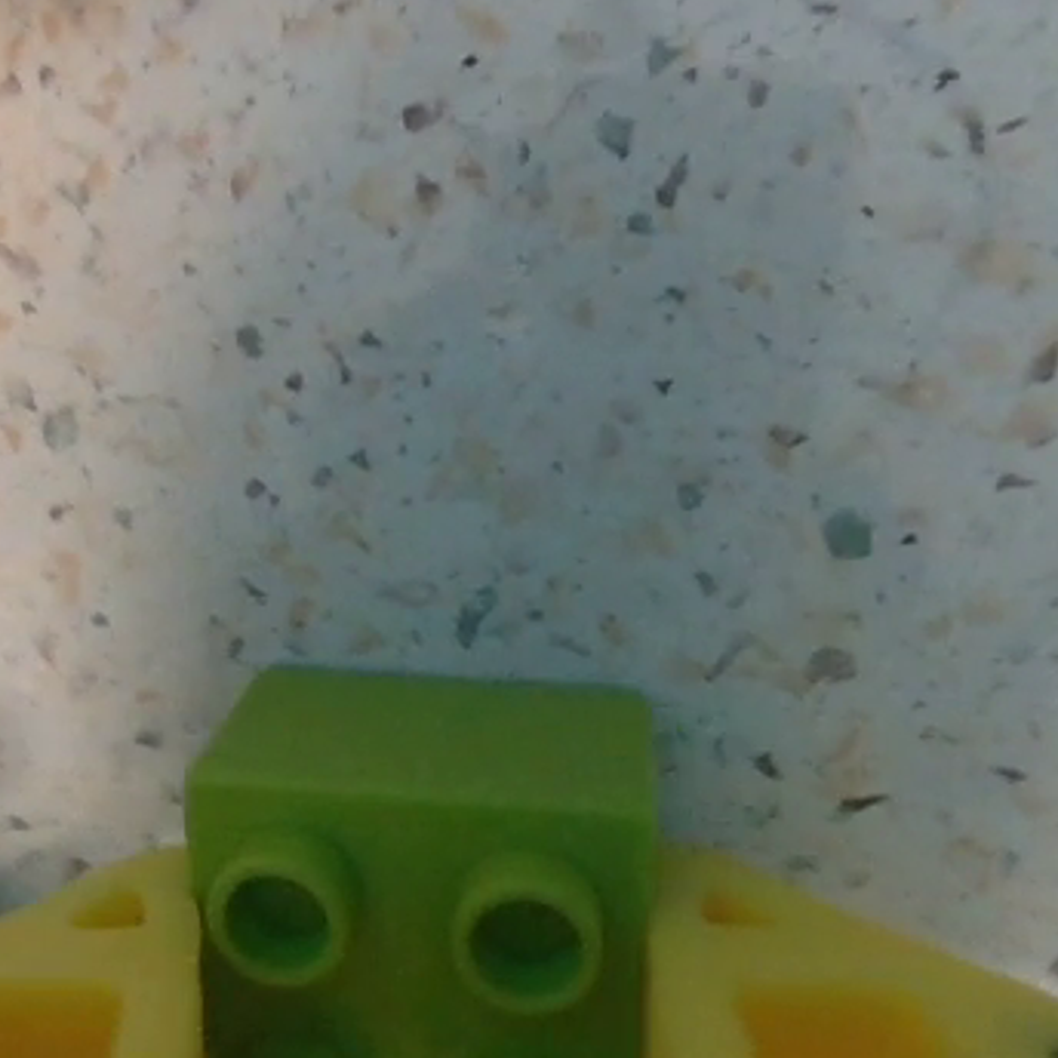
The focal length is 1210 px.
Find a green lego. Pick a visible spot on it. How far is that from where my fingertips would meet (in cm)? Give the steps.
Where the fingertips would meet: pixel (428, 921), depth ≈ 9.3 cm
Green lego: pixel (422, 853), depth ≈ 7.7 cm
Ahead = object depth − fingertip depth = 7.7 − 9.3 = -1.6 cm
Right of the fingertips ≈ -0.1 cm
Down from the fingertips ≈ -1.0 cm
Straight-line distance = √(ahead² + right² + down²) = √((-1.6)² + (-0.1)² + (-1.0)²) = 1.9 cm
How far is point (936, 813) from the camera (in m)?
0.092
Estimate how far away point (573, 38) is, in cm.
8.5
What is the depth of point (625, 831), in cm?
7.5
